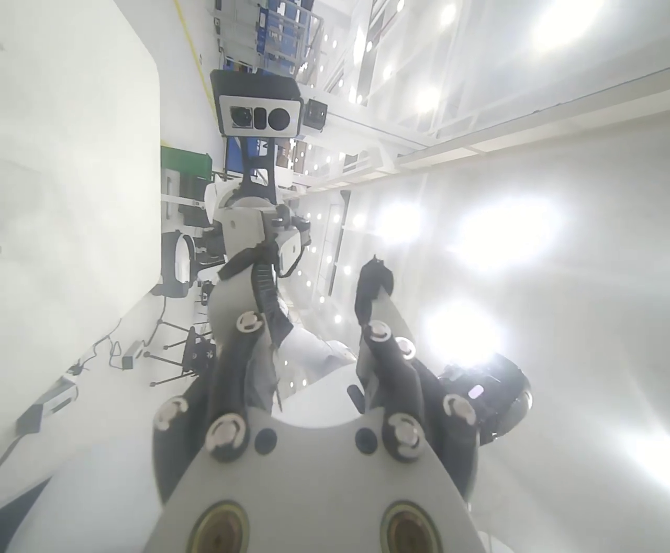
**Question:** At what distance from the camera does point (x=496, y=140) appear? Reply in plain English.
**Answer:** 2.14 meters from the camera.

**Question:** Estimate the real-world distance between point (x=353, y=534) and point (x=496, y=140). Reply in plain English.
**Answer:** My estimate is 2.92 meters.

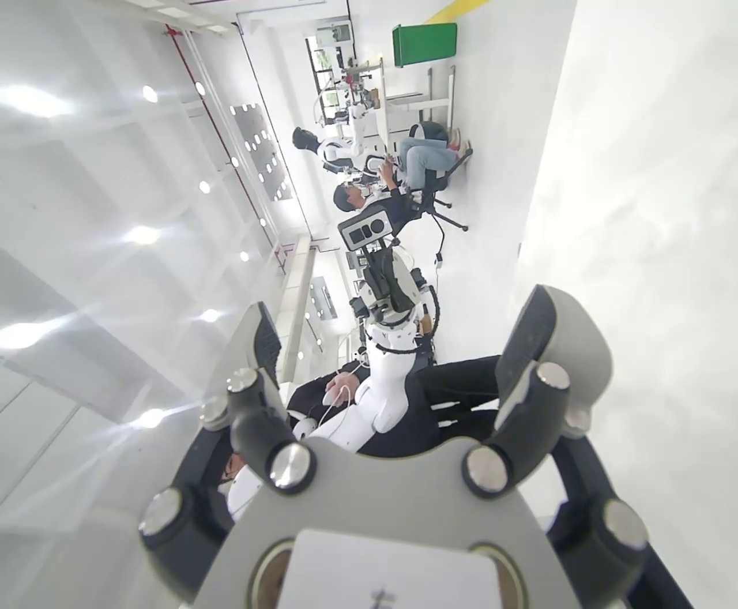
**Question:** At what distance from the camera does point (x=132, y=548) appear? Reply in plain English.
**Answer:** 2.93 meters from the camera.

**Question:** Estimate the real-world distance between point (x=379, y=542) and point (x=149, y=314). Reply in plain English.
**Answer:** My estimate is 4.79 meters.

